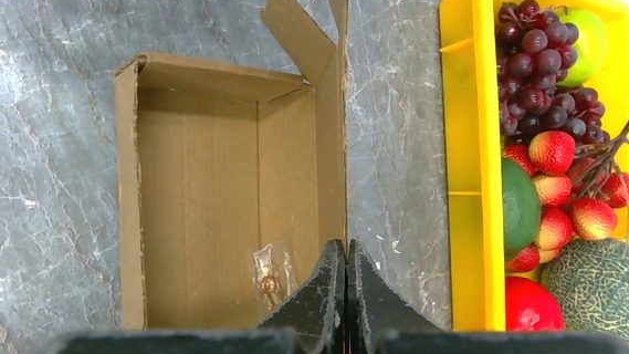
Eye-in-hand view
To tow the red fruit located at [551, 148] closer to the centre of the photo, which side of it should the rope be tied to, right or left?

Left.

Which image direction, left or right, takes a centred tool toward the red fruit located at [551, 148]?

Right.

